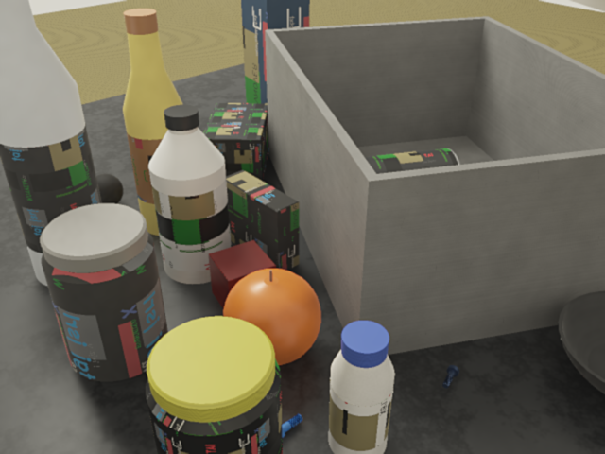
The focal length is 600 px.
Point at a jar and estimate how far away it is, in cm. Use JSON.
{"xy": [104, 289], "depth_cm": 42.8}
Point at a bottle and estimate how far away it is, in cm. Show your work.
Position in the image: (361, 391)
Edges: (330, 386), (392, 388)
Apparent size = √((392 - 330)² + (388 - 386)²) = 62 px
Real size ≈ 4.1 cm
Distance from the camera = focal length × real size / apparent size = 600 × 4.1 / 62 = 39.7 cm
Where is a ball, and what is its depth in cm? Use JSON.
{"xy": [110, 188], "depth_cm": 68.9}
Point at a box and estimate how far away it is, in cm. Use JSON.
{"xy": [264, 218], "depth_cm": 58.4}
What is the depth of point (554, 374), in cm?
49.1
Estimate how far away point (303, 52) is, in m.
0.76
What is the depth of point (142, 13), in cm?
55.7
